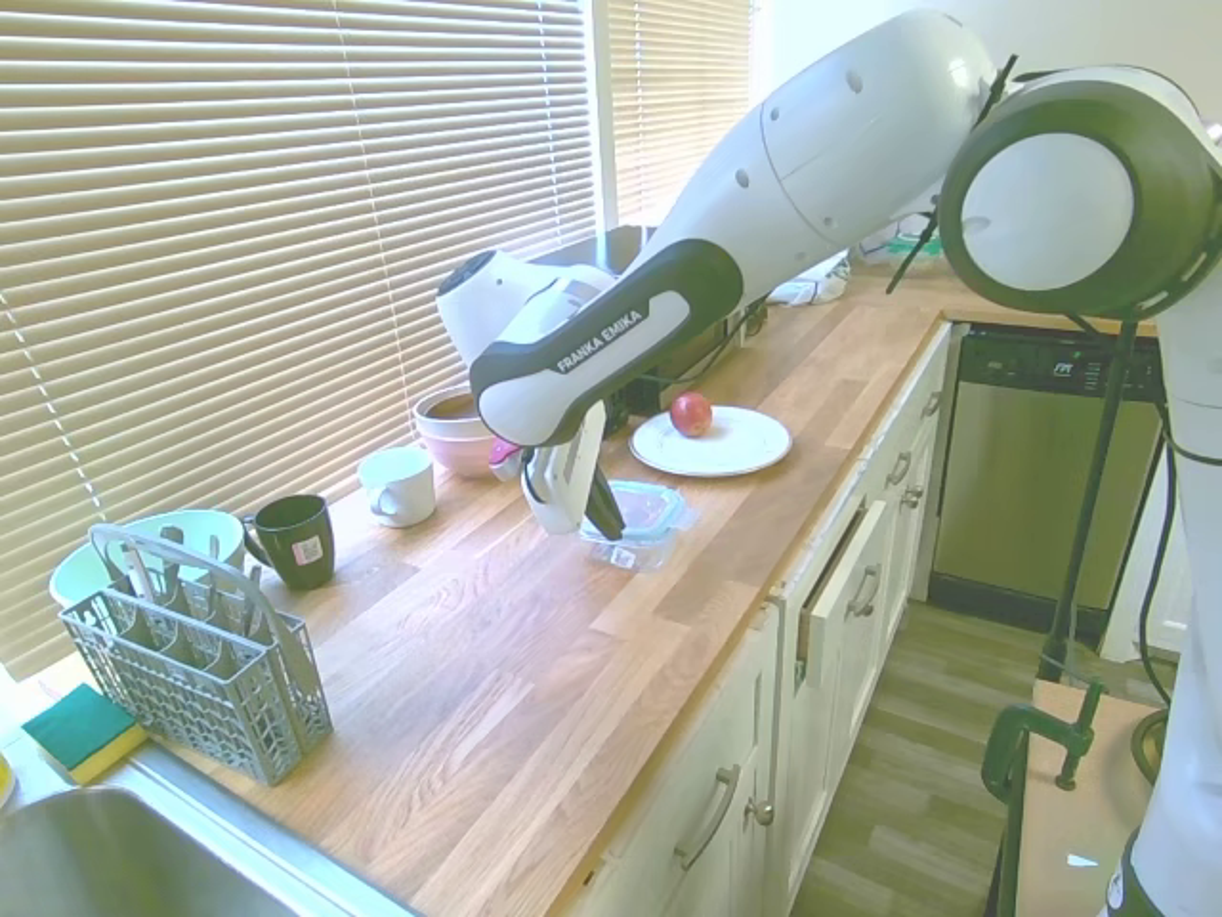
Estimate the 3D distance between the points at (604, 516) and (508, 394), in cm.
29.8
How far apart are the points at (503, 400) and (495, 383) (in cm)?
1.4
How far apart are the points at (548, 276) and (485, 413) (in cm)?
14.0
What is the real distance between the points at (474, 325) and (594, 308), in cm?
18.3
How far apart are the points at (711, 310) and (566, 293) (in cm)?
17.8
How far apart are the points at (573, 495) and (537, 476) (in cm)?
5.1
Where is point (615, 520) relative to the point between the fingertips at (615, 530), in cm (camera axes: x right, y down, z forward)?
0.0, -1.3, -2.3
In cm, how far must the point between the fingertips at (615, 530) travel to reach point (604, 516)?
3.7
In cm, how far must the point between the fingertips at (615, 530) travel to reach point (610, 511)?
4.1
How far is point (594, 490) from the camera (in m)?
0.814
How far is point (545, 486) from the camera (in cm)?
71.1
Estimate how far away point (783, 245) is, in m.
0.473
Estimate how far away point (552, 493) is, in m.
0.713
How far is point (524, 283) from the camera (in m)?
0.648
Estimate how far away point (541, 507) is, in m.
0.724
